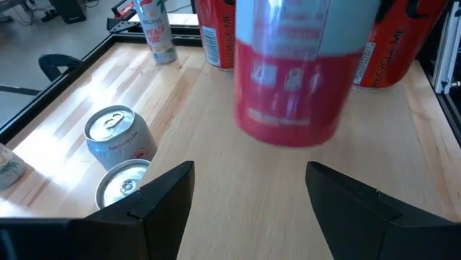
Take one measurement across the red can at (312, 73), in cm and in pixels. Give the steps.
Actual span ~ 5.7 cm
Opposite edges: (235, 73), (355, 73)
Span in the image = 355 - 235 = 120 px
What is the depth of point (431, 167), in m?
0.319
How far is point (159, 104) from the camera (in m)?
0.449
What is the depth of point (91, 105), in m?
0.464
